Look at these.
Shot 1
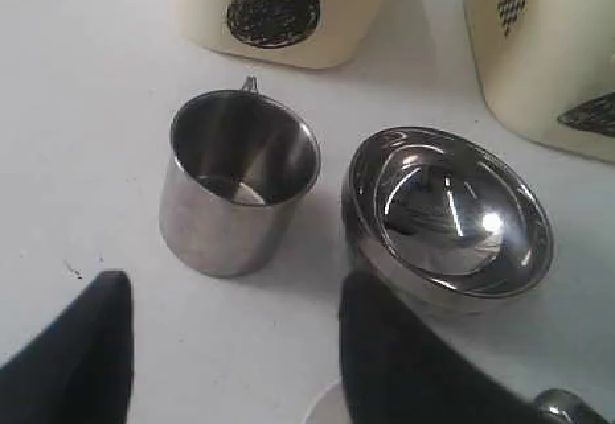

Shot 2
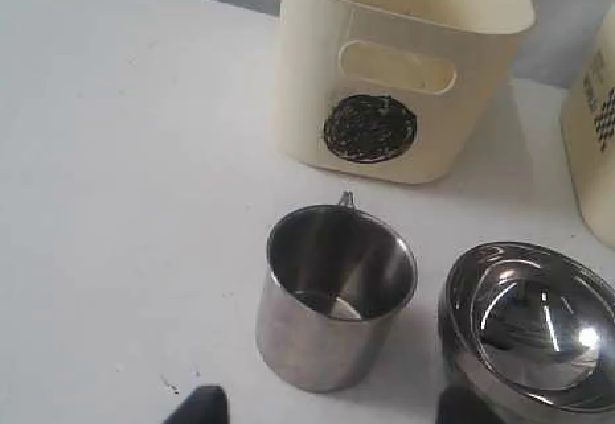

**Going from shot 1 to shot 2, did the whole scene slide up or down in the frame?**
down

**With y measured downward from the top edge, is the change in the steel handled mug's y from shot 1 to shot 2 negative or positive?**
positive

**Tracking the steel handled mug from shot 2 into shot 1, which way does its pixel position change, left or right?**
left

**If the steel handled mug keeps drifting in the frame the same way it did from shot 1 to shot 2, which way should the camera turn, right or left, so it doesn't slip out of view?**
right

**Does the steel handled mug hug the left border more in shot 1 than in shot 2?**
yes

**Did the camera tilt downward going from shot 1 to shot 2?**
no

